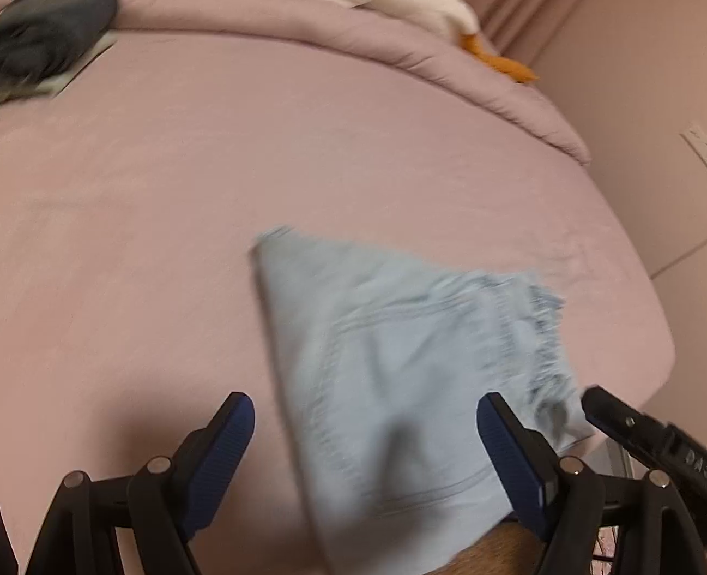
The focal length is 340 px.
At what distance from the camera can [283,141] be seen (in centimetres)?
27.9

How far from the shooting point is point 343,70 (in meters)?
0.429

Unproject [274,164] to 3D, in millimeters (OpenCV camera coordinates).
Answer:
(-66, -101, 257)

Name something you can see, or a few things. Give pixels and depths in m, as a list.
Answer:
- pink bed (151,226): 0.186 m

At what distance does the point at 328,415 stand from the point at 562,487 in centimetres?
11.7

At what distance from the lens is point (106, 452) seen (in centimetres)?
11.3

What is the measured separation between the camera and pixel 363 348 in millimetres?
178

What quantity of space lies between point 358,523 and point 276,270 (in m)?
0.142

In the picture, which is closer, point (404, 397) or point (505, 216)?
point (404, 397)

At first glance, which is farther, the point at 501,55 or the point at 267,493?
the point at 501,55

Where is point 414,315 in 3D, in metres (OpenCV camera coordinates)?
(0.036, 0.017, 0.199)

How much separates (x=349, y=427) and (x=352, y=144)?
0.875 ft

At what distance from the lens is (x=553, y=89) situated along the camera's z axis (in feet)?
3.817

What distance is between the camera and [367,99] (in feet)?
1.291

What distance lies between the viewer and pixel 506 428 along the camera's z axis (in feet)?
0.275

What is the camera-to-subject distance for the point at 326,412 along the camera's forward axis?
0.512 ft

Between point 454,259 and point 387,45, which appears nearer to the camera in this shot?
point 454,259

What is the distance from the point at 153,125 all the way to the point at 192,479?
0.290 metres
